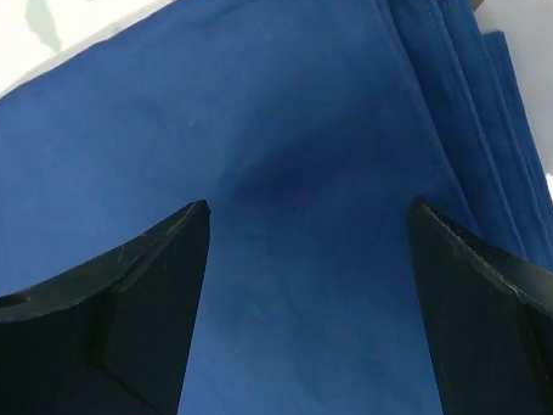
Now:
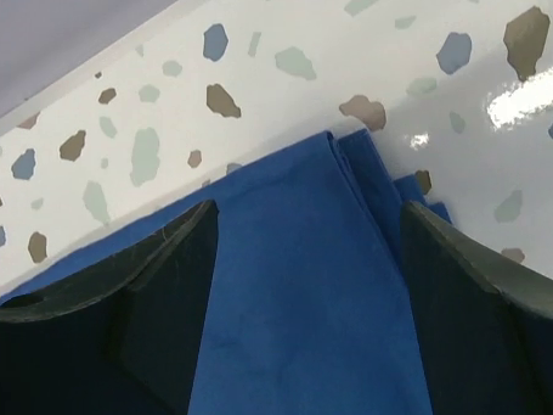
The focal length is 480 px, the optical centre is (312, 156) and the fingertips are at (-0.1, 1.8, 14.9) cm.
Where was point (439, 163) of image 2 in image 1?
out of view
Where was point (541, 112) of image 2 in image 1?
out of view
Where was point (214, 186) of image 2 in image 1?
[188, 0]
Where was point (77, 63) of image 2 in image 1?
out of view
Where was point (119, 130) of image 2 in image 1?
out of view
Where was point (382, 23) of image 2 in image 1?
out of view
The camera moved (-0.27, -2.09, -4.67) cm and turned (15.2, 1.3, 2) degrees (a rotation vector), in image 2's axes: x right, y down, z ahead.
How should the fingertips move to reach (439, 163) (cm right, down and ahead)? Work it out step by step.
Match in image 1: out of view, so can't triangulate
Estimated depth ≈ 18.7 cm
Right of the camera = (x − centre x) × depth ÷ focal length = (439 − 312) × 18.7 ÷ 480 = 4.9 cm
Down from the camera = (y − centre y) × depth ÷ focal length = (163 − 156) × 18.7 ÷ 480 = 0.3 cm
From the fingertips = (right, down, depth) − fingertips = (4.9, 0.3, 18.7) − (-0.1, 1.8, 14.9) = (5.0, -1.5, 3.8) cm
Between the fingers? no
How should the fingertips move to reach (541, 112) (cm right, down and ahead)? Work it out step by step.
Match in image 1: out of view, so can't triangulate
Estimated depth ≈ 17.6 cm
Right of the camera = (x − centre x) × depth ÷ focal length = (541 − 312) × 17.6 ÷ 480 = 8.4 cm
Down from the camera = (y − centre y) × depth ÷ focal length = (112 − 156) × 17.6 ÷ 480 = -1.6 cm
From the fingertips = (right, down, depth) − fingertips = (8.4, -1.6, 17.6) − (-0.1, 1.8, 14.9) = (8.5, -3.4, 2.7) cm
Between the fingers? no
